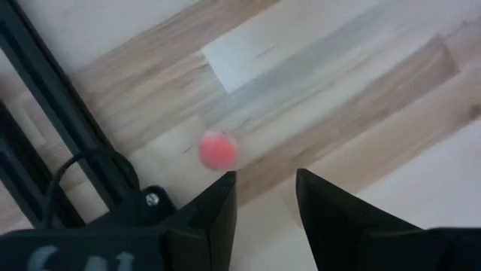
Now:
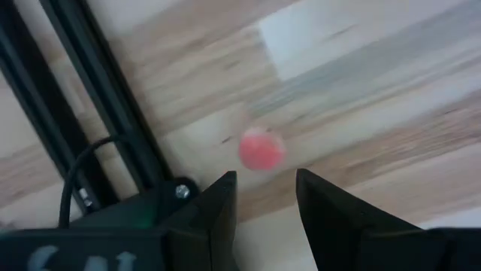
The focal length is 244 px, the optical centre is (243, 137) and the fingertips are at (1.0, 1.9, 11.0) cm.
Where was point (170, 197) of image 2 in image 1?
[145, 205]
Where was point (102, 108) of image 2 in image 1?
[66, 134]
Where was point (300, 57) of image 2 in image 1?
[239, 72]
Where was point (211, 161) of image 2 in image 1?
[177, 169]
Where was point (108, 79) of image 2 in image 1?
[71, 108]
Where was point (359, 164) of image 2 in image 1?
[301, 152]
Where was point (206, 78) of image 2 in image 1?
[163, 98]
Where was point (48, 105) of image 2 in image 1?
[6, 139]
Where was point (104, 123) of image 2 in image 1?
[68, 149]
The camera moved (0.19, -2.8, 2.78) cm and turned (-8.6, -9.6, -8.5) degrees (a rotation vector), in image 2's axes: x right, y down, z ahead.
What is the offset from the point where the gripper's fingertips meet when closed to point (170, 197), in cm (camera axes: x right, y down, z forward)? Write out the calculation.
Match in image 1: (145, 205)
Lens distortion: small
Without the rotation = (145, 205) rotated by (8.6, 9.6, 8.5) degrees = (186, 153)
Disparity in y = 153 - 197 = -44 px
Pixels from centre = 153 - 137 = 16 px
Depth = (focal length · move down - pixels from centre · move ahead) / disparity = (244 · (-2.8) - 16 · 2.78) / (-44) = (-683.2 - 44.48) / (-44) = -727.68 / (-44) = 16.5 cm
Right of the camera = (x - centre x) · depth / focal length = (170 - 243) · 16.5 / 244 = -4.9 cm
Down from the camera = (y - centre y) · depth / focal length = (197 - 137) · 16.5 / 244 = 4.1 cm
From the fingertips = (right, down, depth) - fingertips = (-4.9, 4.1, 16.5) - (1.0, 1.9, 11.0) = (-5.9, 2.2, 5.5) cm
Would the fingertips close on that exact spot? no
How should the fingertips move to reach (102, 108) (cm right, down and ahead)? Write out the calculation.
Match in image 1: (66, 134)
Lens distortion: small
Without the rotation = (66, 134) rotated by (8.6, 9.6, 8.5) degrees = (124, 78)
Disparity in y = 78 - 108 = -30 px
Pixels from centre = 78 - 137 = -59 px
Depth = (focal length · move down - pixels from centre · move ahead) / disparity = (244 · (-2.8) - (-59) · 2.78) / (-30) = (-683.2 - (-164.02)) / (-30) = -519.18 / (-30) = 17.3 cm
Right of the camera = (x - centre x) · depth / focal length = (102 - 243) · 17.3 / 244 = -10.0 cm
Down from the camera = (y - centre y) · depth / focal length = (108 - 137) · 17.3 / 244 = -2.1 cm
From the fingertips = (right, down, depth) - fingertips = (-10.0, -2.1, 17.3) - (1.0, 1.9, 11.0) = (-11.0, -4.0, 6.3) cm
Would the fingertips close on that exact spot? no
